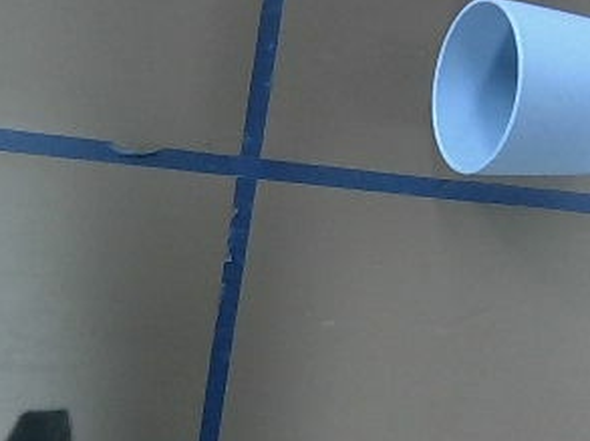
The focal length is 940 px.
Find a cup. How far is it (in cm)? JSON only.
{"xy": [544, 91], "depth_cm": 38.9}
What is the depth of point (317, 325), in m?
0.466
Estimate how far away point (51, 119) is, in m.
0.421
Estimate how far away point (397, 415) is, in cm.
48.5
